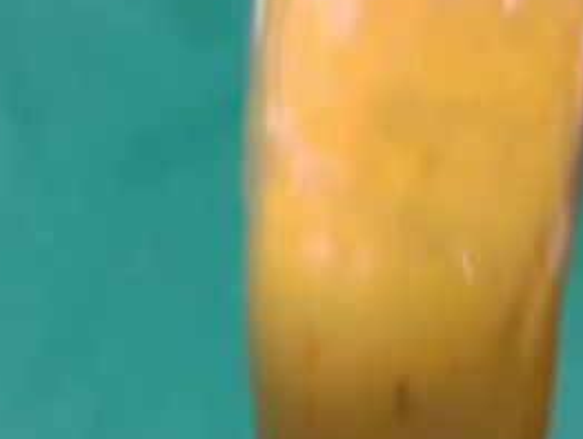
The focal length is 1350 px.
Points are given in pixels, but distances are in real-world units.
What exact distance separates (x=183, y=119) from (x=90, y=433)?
84mm

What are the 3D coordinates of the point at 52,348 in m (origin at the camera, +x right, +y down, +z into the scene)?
(-0.061, 0.033, 0.345)

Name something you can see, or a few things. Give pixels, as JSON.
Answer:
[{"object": "banana", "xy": [432, 208]}]

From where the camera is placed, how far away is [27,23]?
34.0cm

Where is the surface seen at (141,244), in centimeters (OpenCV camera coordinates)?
(-3.8, 0.6, 34.3)

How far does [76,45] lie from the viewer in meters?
0.34

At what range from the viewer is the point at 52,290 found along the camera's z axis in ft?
1.13

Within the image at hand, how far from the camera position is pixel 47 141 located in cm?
34.1

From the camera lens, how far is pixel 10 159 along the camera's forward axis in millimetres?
342

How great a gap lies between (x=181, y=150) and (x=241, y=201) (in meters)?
0.02

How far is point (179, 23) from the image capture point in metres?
0.34

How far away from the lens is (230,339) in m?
0.34

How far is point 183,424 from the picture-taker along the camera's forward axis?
34.7 cm
